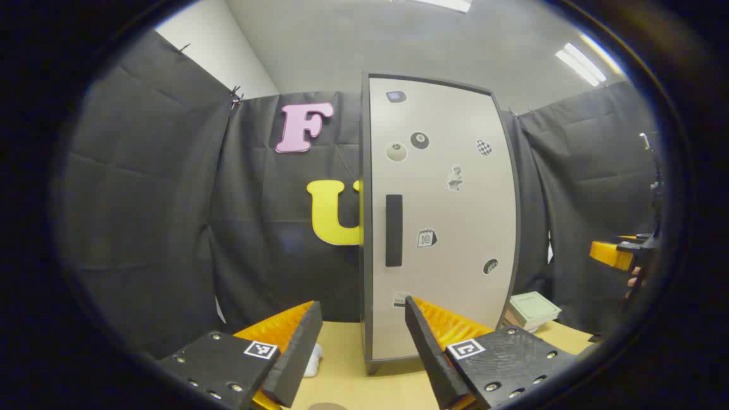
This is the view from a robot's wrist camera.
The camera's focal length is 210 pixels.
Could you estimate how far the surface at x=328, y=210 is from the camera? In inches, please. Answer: About 35.6 inches
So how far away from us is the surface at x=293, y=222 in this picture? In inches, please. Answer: About 35.0 inches
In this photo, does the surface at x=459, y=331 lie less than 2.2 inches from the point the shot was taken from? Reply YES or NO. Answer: NO
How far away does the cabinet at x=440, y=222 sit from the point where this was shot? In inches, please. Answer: About 16.6 inches
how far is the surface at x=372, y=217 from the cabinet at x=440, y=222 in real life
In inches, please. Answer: About 5.9 inches
